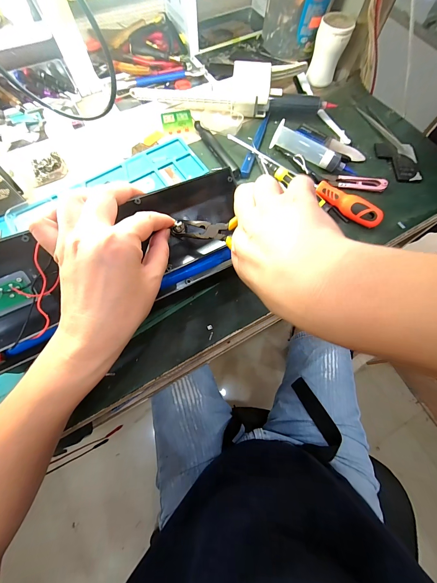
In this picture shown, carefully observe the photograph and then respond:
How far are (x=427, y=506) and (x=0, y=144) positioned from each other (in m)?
1.533

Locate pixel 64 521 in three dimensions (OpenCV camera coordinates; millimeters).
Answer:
(-508, 760, 814)

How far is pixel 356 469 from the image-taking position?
45.1 centimetres

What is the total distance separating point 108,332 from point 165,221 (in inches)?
4.45

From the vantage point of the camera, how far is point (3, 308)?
0.213 meters

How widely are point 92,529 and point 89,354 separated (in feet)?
3.427

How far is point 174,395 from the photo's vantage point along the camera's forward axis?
1.616ft

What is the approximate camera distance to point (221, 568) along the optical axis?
0.218 m

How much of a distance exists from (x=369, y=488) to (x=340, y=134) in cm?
62.6

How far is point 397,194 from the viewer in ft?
1.225

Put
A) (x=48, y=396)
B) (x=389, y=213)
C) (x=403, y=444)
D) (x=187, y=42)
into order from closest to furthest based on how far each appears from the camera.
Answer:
(x=48, y=396)
(x=389, y=213)
(x=187, y=42)
(x=403, y=444)

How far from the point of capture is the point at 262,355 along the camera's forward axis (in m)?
1.008

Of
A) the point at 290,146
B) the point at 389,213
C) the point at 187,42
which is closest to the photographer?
the point at 389,213

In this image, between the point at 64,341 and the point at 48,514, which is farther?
the point at 48,514

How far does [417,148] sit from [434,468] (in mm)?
1117

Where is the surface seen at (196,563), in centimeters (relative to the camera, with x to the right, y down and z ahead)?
(-2.0, 24.9, 22.5)

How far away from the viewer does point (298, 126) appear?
42.4cm

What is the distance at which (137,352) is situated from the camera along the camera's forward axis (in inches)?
11.35

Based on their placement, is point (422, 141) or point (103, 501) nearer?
point (422, 141)

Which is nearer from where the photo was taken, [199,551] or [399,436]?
[199,551]

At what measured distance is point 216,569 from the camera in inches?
8.56

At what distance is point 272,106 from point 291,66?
57mm

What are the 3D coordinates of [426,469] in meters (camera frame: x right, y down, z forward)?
(0.763, 0.652, 0.903)
